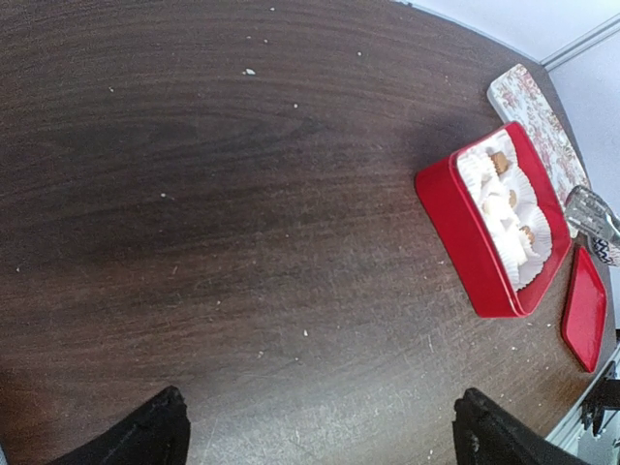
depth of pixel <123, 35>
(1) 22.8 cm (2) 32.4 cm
1
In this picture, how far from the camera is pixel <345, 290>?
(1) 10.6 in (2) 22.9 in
1
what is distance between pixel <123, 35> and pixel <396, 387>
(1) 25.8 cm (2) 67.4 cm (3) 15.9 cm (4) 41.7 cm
4
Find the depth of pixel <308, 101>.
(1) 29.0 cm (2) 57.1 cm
1
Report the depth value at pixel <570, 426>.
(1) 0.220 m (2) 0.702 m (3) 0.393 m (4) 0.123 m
3
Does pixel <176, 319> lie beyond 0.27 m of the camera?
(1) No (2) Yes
1
